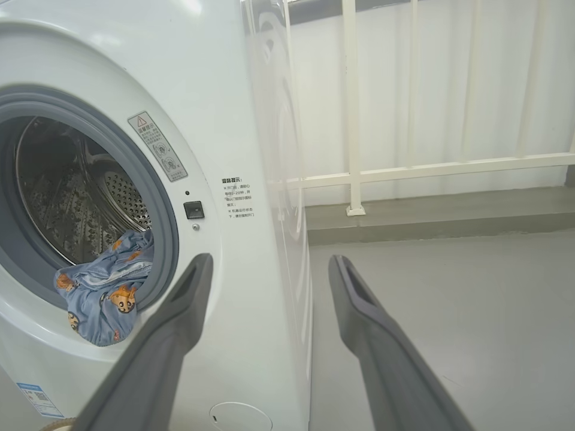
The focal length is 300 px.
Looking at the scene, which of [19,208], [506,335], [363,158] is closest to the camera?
[19,208]

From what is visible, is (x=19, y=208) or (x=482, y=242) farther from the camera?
(x=482, y=242)

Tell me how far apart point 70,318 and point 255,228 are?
1.034 feet

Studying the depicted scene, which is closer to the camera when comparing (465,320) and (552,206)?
(465,320)

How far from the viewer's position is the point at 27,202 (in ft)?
1.588

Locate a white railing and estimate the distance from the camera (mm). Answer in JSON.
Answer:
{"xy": [454, 161], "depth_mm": 1229}

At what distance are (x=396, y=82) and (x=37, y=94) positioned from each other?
1122mm

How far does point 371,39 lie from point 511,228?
0.839 m

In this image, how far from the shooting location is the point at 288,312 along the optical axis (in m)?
0.397

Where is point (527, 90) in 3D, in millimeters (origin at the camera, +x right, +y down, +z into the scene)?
(839, -439, 1102)

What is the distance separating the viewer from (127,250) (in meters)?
0.530

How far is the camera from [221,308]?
38.3 cm

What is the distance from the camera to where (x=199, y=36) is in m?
0.269

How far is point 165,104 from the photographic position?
293 millimetres

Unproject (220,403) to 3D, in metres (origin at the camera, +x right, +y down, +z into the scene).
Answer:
(-0.111, 0.314, 0.460)

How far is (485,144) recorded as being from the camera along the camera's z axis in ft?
3.927

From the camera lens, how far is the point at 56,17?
0.893 ft

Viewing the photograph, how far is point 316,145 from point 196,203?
38.08 inches
